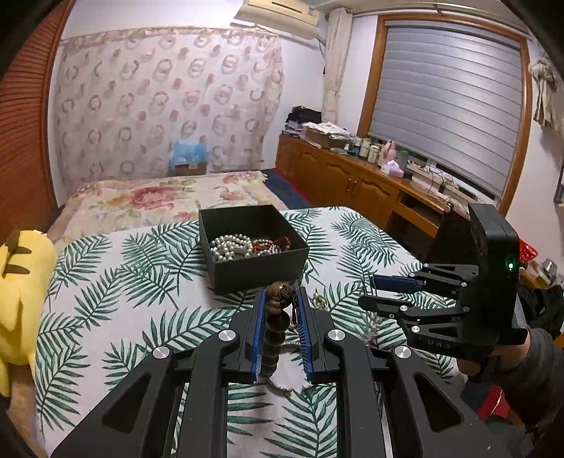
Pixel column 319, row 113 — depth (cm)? Estimated at 201.5cm.
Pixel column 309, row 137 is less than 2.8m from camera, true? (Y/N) Y
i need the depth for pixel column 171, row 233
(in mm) It's 341mm away.
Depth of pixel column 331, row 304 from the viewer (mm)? 283mm or so.
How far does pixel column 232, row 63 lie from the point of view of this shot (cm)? 151.2cm, roughly.
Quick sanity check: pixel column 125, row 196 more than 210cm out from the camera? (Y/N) N
